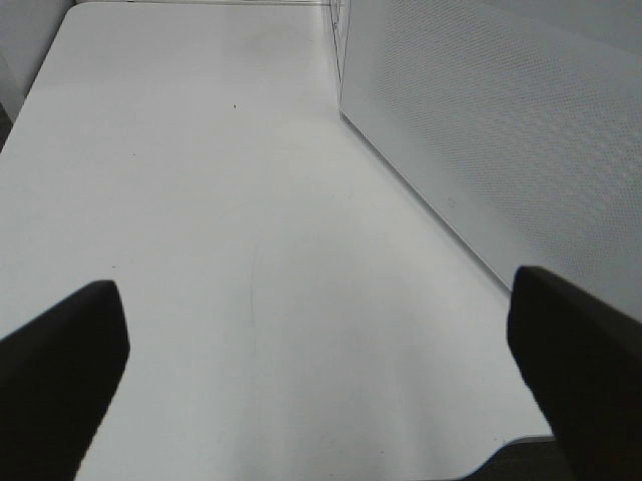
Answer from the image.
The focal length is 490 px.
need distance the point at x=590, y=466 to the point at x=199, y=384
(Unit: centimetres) 29.8
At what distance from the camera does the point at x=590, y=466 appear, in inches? 3.7
